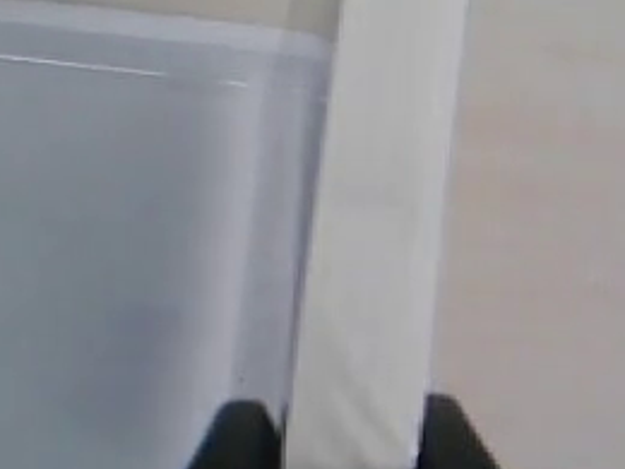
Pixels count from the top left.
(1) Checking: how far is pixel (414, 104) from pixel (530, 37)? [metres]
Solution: 0.245 metres
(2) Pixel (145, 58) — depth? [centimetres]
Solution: 32.6 centimetres
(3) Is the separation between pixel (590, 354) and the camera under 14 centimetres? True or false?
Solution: false
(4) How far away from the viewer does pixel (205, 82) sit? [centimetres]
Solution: 32.6 centimetres
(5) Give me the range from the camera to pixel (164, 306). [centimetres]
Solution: 32.0 centimetres
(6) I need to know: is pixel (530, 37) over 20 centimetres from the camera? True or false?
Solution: true
